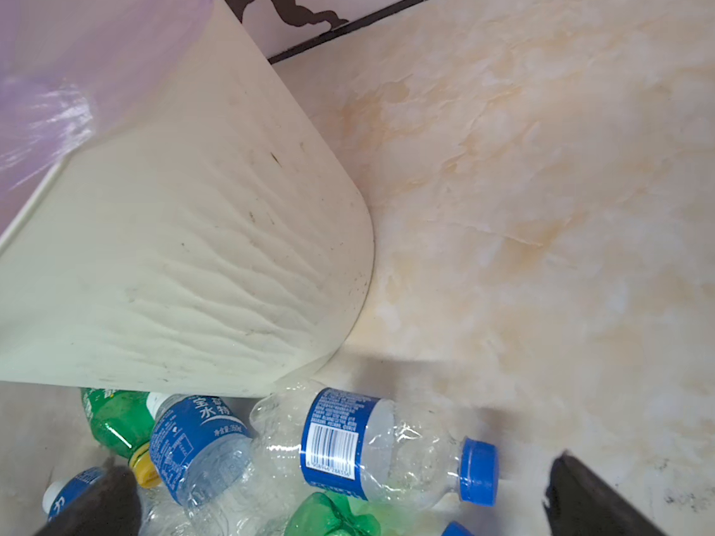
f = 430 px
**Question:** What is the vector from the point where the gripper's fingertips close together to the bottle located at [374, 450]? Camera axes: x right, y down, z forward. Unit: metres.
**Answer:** (0.020, 0.063, 0.151)

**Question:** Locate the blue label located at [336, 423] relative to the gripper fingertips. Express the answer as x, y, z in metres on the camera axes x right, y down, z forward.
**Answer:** (-0.002, 0.055, 0.166)

